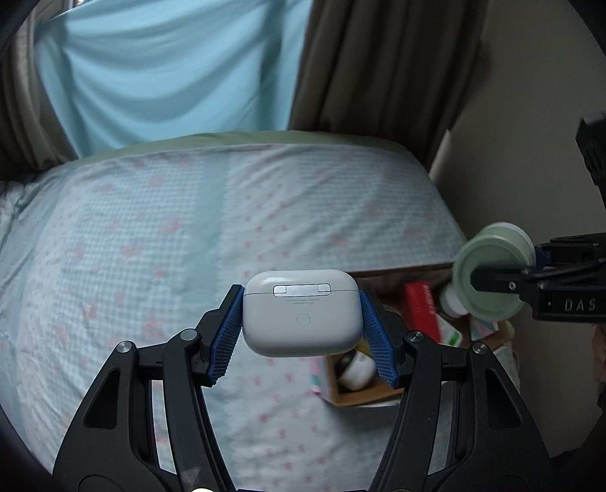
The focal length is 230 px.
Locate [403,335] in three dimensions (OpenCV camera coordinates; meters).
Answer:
(0.037, 0.037, 0.074)

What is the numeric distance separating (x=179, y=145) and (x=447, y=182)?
95.5 centimetres

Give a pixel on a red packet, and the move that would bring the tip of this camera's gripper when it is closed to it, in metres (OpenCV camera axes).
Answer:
(420, 310), offset (0.174, 0.080, 0.175)

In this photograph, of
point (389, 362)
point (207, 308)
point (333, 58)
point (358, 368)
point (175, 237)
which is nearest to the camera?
point (389, 362)

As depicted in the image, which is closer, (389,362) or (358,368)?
(389,362)

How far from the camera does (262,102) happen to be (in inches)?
32.57

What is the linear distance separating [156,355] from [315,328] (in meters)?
0.066

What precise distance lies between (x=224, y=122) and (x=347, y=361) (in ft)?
3.075

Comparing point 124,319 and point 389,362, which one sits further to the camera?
point 124,319

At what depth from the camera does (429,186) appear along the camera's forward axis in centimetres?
60.9

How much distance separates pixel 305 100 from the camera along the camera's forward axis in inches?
27.00

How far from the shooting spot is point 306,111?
0.719 m

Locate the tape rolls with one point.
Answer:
(486, 305)

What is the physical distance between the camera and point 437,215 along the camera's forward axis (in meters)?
0.534

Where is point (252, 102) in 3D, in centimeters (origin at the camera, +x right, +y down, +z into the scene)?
(-20.6, -52.6, 82.0)

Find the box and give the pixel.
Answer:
[360, 397]

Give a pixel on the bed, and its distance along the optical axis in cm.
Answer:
(189, 246), 40.9 cm

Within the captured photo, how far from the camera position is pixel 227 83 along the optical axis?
2.389 feet

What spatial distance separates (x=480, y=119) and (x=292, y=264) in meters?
0.732

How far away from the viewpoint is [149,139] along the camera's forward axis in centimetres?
79.6

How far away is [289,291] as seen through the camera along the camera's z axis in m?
0.102
